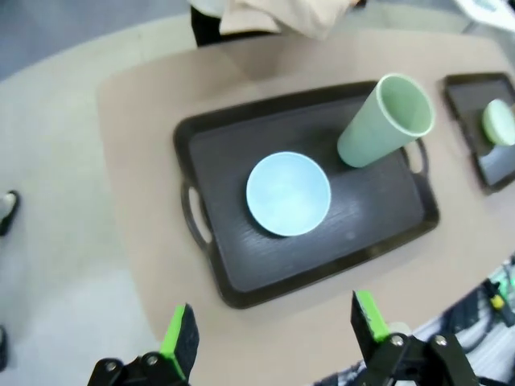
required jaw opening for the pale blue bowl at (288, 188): 12 cm
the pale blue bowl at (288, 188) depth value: 42 cm
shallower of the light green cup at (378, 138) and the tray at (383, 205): the light green cup
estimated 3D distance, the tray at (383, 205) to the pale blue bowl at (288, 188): 20 cm
